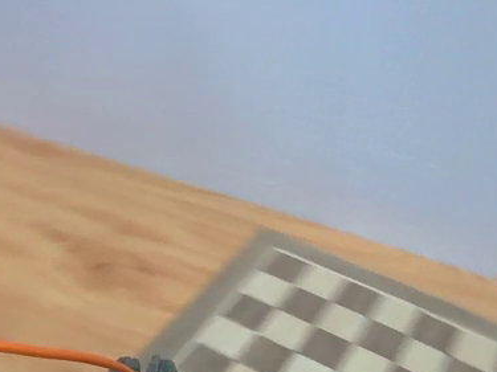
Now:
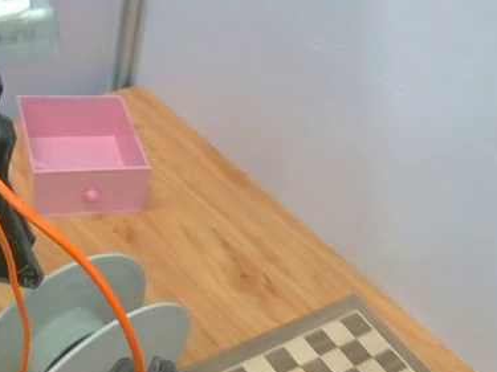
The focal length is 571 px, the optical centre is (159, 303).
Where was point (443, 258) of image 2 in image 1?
[357, 129]
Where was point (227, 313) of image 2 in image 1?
[92, 327]
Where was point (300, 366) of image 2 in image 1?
[234, 359]
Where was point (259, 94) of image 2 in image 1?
[20, 20]
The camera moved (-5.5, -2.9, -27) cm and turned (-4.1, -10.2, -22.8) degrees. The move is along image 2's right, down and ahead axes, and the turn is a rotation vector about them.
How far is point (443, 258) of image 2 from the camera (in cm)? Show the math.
In image 1: (357, 129)
Lens distortion: small
Without the rotation = (357, 129) rotated by (4.1, 10.2, 22.8) degrees = (552, 189)
Parallax in x = 552 - 443 = 109 px
Pixels from centre = 552 - 159 = 393 px
Depth = (focal length * move right - pixels from centre * move ahead) / parallax = (571 * (-5.5) - 393 * (-27)) / 109 = (-3140.5 - (-10611)) / 109 = 7470.5 / 109 = 68.5 cm
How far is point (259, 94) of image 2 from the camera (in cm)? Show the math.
In image 1: (20, 20)
Lens distortion: small
Without the rotation = (20, 20) rotated by (4.1, 10.2, 22.8) degrees = (249, -42)
Parallax in y = -42 - 94 = -136 px
Pixels from centre = -42 - 303 = -345 px
Depth = (focal length * move down - pixels from centre * move ahead) / parallax = (571 * (-2.9) - (-345) * (-27)) / (-136) = (-1655.9 - 9315) / (-136) = -10970.9 / (-136) = 80.7 cm
